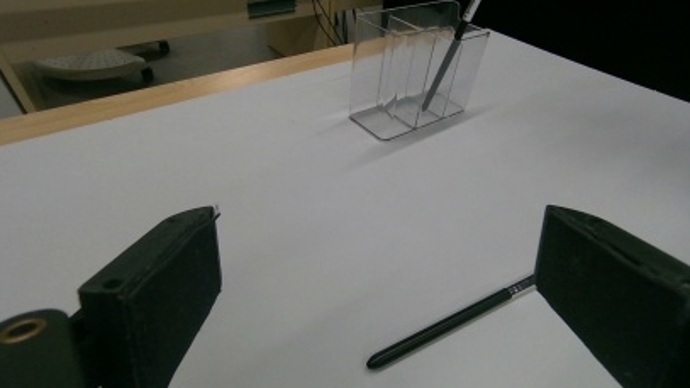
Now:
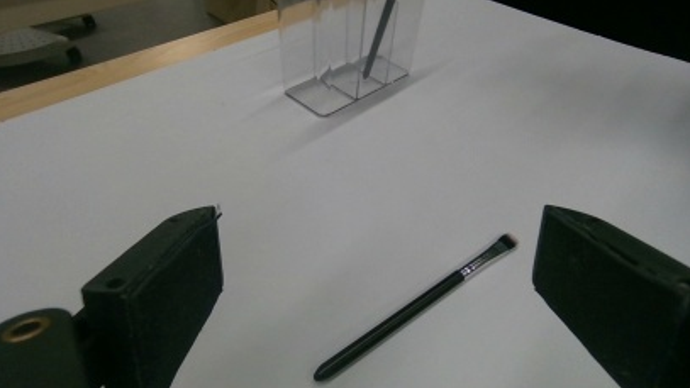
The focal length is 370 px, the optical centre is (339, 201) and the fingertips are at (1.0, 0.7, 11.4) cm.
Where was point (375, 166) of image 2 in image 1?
[430, 188]
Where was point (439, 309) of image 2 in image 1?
[487, 320]
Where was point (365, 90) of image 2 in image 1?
[423, 121]
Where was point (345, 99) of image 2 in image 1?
[403, 127]
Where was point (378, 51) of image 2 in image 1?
[438, 88]
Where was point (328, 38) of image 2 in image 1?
[393, 72]
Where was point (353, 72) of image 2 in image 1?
[412, 104]
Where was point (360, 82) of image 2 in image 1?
[419, 113]
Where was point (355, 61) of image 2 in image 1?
[415, 95]
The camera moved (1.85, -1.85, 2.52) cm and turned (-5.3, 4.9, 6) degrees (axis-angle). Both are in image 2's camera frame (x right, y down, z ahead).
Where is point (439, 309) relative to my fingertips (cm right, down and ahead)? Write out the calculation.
Same point in image 1: (487, 320)
Lens distortion: small
Without the rotation = (487, 320) rotated by (5.3, -4.9, -6) degrees = (458, 267)
Shift in y = 267 - 309 = -42 px
Pixels from centre = 267 - 201 = 66 px
Depth = (focal length * move down - pixels from centre * move ahead) / shift = (370 * (-1.85) - 66 * 2.52) / (-42) = (-684.5 - 166.32) / (-42) = -850.82 / (-42) = 20.3 cm
Right of the camera = (x - centre x) * depth / focal length = (439 - 339) * 20.3 / 370 = 5.5 cm
Down from the camera = (y - centre y) * depth / focal length = (309 - 201) * 20.3 / 370 = 5.9 cm
From the fingertips = (right, down, depth) - fingertips = (5.5, 5.9, 20.3) - (1.0, 0.7, 11.4) = (4.5, 5.2, 8.9) cm
Between the fingers? no
